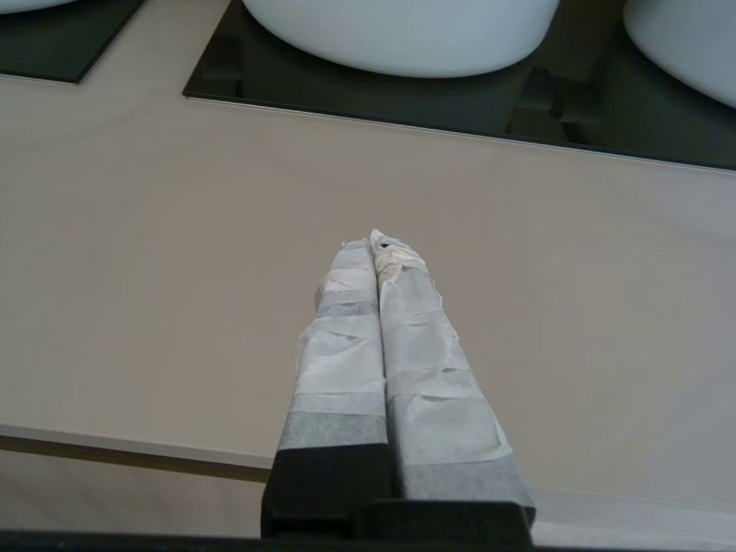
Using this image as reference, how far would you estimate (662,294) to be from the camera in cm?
32.0

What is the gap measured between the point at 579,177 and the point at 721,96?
0.182 meters

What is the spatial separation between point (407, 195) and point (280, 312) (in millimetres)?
127

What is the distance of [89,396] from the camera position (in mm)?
236

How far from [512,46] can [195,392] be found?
0.379 m

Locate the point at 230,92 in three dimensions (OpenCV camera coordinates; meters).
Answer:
(-0.109, -0.145, 0.382)

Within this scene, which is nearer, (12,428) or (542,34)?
(12,428)

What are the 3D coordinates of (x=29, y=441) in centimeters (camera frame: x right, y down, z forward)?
(-16.0, 7.9, 22.1)

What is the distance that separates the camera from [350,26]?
38.1 cm

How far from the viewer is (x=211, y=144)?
351 millimetres

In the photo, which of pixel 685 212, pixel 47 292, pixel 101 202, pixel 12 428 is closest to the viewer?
pixel 12 428

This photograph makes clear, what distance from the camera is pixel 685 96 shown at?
0.454m

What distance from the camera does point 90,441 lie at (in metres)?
0.225

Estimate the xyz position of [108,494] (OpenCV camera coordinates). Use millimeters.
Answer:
(-119, 100, 216)

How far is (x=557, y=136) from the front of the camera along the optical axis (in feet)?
1.311

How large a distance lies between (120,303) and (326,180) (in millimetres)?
156

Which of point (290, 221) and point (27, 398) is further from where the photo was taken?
point (290, 221)

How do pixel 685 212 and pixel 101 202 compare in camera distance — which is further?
pixel 685 212

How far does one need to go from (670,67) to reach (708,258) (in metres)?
0.217

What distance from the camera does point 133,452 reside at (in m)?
0.225

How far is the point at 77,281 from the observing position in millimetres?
273

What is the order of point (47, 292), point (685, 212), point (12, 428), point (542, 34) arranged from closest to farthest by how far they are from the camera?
point (12, 428) → point (47, 292) → point (685, 212) → point (542, 34)

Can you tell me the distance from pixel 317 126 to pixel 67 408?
25.4 centimetres
